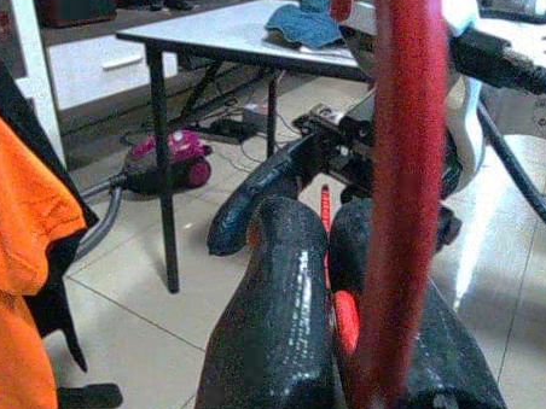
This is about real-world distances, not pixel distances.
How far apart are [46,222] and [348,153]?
1.723 feet

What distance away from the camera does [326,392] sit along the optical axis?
0.06 m

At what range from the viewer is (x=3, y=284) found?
0.61 metres

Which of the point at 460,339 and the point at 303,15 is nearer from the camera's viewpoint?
the point at 460,339

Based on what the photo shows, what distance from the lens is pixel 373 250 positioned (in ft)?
0.18

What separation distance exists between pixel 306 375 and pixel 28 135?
661 mm

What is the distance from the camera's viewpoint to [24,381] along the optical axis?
680mm

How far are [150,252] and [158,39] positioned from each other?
0.64 m

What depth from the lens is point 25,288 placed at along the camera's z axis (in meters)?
0.62

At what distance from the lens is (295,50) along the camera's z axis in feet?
2.92

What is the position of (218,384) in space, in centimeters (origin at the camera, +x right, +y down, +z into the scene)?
(-0.7, 2.3, 6.3)

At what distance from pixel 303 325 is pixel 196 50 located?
0.92 meters

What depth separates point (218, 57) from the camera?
911 millimetres

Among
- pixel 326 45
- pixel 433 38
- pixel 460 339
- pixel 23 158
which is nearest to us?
pixel 433 38

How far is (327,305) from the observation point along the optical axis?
0.233 ft

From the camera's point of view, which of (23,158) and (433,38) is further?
(23,158)

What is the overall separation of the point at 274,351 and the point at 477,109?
19.2 cm

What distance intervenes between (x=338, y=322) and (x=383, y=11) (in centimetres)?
4.2

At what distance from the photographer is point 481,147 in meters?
0.21

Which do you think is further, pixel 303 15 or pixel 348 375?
pixel 303 15

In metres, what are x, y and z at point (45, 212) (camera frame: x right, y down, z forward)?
(-0.292, 0.011, 0.633)

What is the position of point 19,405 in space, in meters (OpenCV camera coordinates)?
(-0.348, 0.277, 0.695)

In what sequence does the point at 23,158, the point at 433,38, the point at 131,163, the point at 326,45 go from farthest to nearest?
1. the point at 131,163
2. the point at 326,45
3. the point at 23,158
4. the point at 433,38
